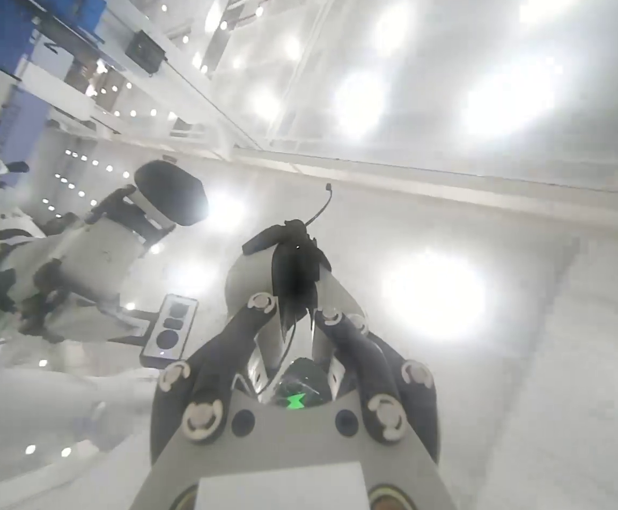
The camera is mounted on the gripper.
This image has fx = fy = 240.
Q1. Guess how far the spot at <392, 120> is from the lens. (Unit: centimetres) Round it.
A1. The spot at <392, 120> sits about 522 cm away.

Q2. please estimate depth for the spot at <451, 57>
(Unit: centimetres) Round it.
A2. Somewhere near 474 cm.

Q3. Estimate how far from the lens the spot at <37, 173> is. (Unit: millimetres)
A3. Roughly 5748 mm from the viewpoint.

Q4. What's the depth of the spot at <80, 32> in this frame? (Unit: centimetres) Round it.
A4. The depth is 426 cm.

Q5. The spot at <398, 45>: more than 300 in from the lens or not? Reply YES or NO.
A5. NO

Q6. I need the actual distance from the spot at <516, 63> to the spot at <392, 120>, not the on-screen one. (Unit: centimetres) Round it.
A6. Best guess: 209 cm.

